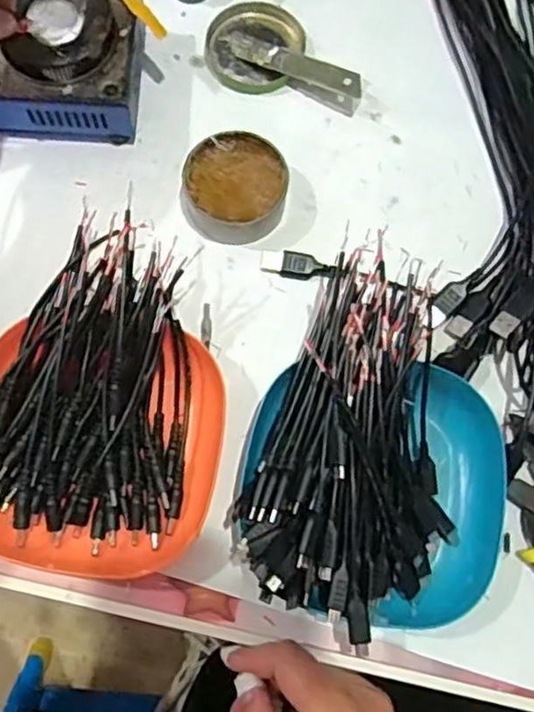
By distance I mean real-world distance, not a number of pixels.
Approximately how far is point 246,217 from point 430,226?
0.121m

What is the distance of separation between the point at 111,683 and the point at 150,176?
2.139ft

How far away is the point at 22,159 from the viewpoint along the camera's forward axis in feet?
1.421

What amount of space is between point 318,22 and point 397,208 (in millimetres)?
150

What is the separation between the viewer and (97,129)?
427 millimetres

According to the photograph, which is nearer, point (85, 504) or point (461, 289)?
point (85, 504)

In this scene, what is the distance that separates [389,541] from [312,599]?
5.1 cm

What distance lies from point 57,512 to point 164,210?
196 millimetres

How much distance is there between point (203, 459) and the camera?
383 mm

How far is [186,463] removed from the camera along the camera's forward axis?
38.3cm

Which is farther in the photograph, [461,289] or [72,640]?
[72,640]

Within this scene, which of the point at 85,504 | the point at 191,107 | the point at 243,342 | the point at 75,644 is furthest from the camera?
the point at 75,644

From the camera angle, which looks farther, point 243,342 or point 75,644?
point 75,644

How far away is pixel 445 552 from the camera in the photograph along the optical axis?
1.224 feet

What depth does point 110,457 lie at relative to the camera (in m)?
0.363

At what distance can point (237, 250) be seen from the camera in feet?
1.406

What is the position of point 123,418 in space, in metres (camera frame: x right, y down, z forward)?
(-0.078, 0.034, 0.365)

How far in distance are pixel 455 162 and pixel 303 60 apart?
0.122m

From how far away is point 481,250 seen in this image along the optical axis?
0.429 m

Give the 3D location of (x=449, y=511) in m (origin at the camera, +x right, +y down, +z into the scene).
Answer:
(0.103, 0.087, 0.381)

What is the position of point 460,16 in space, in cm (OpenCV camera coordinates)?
(13.5, -23.8, 47.2)

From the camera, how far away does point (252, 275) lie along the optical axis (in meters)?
0.425

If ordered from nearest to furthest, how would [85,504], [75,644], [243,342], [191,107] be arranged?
[85,504] < [243,342] < [191,107] < [75,644]
